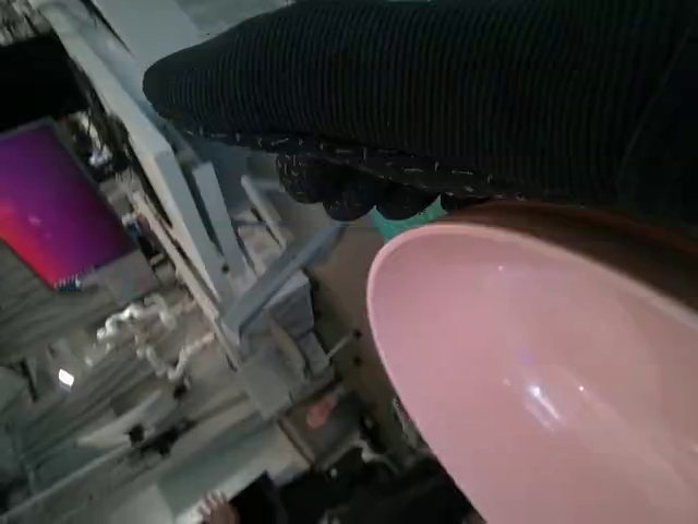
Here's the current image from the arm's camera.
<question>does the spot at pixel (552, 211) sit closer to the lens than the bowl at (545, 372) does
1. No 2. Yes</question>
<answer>2</answer>
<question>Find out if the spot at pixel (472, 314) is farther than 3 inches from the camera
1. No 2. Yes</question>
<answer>2</answer>
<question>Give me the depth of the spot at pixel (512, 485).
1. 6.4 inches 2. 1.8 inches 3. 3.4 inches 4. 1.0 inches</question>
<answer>1</answer>
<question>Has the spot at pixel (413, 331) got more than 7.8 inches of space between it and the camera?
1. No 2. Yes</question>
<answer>1</answer>
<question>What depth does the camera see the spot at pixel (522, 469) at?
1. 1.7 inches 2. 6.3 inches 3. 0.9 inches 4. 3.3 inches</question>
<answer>2</answer>
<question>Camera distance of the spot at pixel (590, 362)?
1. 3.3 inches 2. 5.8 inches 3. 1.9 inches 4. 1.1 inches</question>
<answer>2</answer>
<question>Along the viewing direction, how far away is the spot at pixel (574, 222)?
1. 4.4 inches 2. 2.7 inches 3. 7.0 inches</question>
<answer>2</answer>
